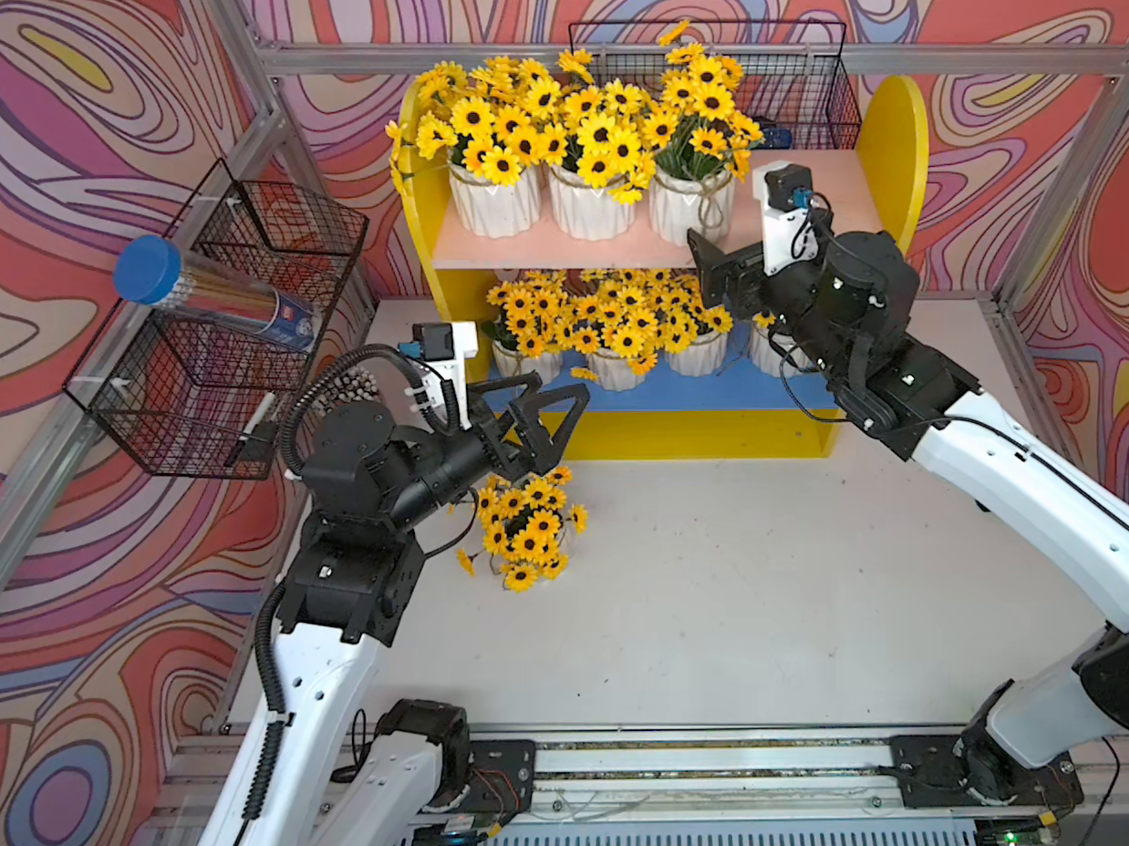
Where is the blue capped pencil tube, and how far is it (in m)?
(212, 294), 0.674 m
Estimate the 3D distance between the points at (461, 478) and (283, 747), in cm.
21.4
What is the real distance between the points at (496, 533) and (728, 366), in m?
0.380
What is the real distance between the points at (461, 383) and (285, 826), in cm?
31.1
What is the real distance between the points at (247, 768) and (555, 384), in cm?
56.5
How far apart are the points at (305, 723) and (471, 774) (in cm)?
37.6
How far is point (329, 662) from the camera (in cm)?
45.0
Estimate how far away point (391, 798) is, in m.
0.564
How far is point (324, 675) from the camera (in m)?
0.446
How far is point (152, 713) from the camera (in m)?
0.732
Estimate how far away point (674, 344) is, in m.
0.851
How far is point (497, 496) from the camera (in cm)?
80.1
